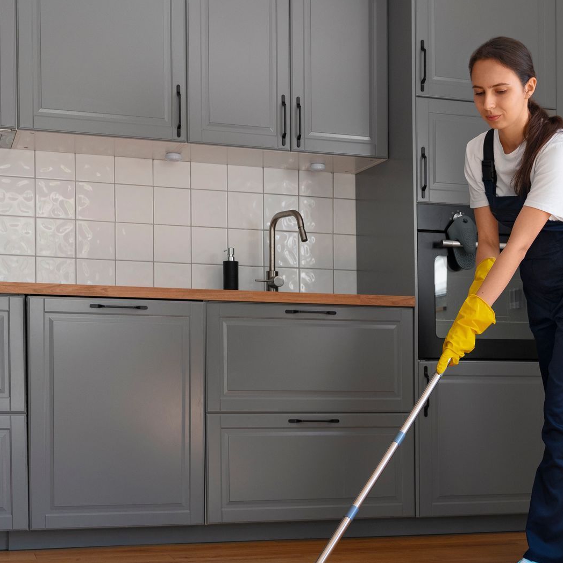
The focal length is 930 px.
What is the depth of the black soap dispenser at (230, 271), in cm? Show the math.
Edges: (231, 247), (230, 290)
True size: about 16.1 cm
Size in the image = sqrt((231 - 230)^2 + (290 - 247)^2) = 43 px
Depth = focal length * true size / size in the image = 930 * 16.1 / 43 = 348.2 cm
